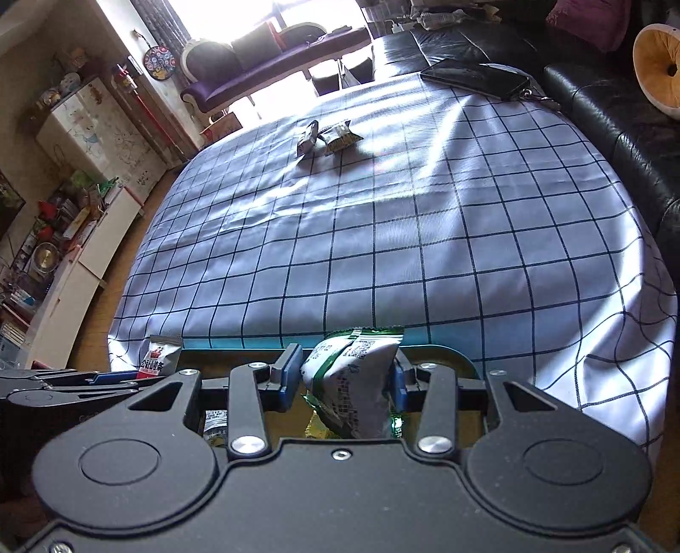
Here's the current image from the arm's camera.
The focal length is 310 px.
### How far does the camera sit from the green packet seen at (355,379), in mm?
112 mm

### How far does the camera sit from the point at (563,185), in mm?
241 mm

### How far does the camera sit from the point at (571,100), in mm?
739 mm

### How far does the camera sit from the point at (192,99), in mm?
2224 mm

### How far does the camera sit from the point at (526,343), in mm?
208 mm

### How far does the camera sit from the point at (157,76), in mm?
1962 mm

